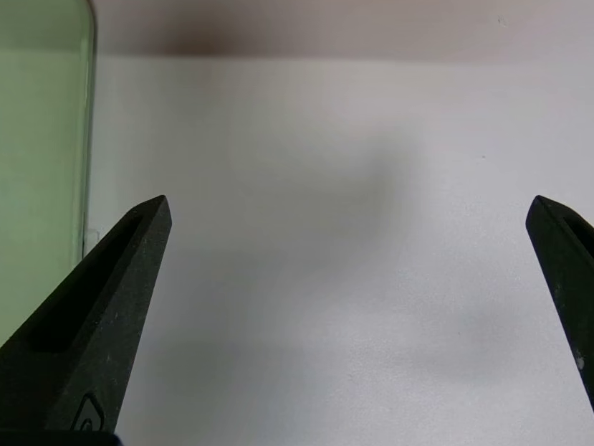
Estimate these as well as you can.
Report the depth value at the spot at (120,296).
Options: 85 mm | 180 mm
85 mm
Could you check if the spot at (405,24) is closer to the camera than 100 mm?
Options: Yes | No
No
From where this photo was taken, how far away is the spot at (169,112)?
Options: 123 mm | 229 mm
229 mm
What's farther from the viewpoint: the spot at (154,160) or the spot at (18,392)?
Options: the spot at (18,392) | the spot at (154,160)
the spot at (154,160)
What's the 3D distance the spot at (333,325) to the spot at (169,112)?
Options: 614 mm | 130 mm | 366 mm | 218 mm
130 mm
